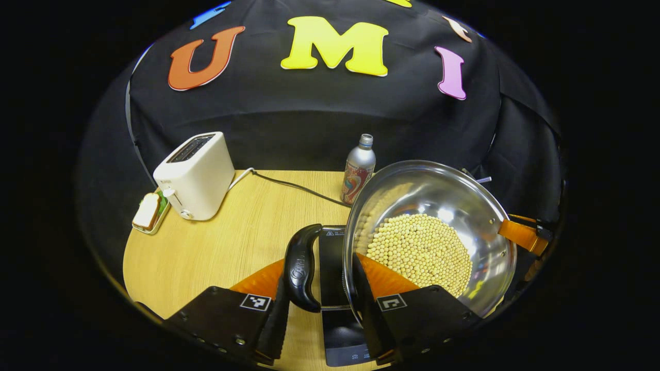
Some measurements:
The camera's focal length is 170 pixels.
Q: Who is nearer to the camera, the wooden table at <221, 253> or point <417, 215>?
A: Point <417, 215>, by the look of it.
Q: does point <444, 169> sit closer to the lens than the metal bottle at <359, 169> does
(yes/no)
A: yes
Q: Quick one: depth of the white toaster at <196, 175>?
A: It's roughly 24.9 centimeters from the lens.
Q: Find the depth of point <264, 192>.
A: The camera is 40.8 centimeters from point <264, 192>.
Q: What distance is point <277, 209> from the camera at?
A: Close to 37.0 centimeters.
Q: Which is nearest the camera out of point <252, 125> and point <234, 258>?
A: That would be point <234, 258>.
Q: What depth does the camera see point <415, 210> at?
A: Point <415, 210> sits about 22.3 centimeters away.
